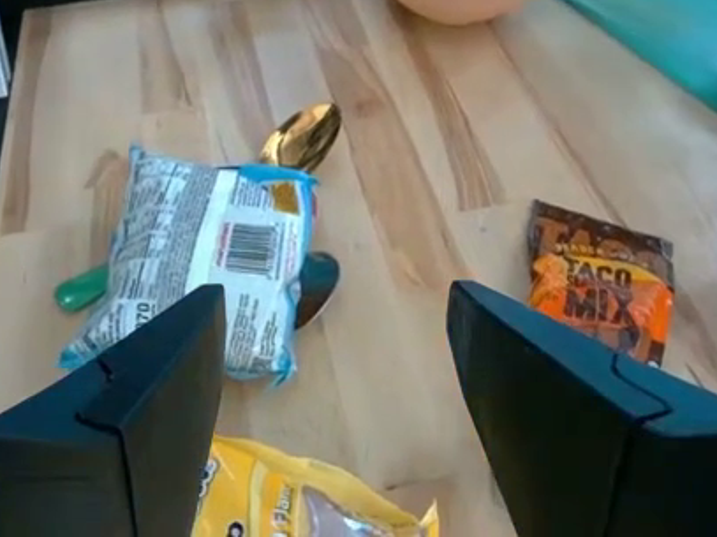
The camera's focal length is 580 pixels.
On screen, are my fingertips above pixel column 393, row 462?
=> Yes
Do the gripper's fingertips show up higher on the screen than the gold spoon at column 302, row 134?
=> No
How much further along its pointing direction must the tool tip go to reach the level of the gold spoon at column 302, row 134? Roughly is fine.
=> 10 in
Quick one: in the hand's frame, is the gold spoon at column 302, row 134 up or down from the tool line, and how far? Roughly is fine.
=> Down 1 in
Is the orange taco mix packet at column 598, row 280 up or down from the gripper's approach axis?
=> Down
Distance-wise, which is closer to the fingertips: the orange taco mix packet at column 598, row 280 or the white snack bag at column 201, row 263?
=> The white snack bag
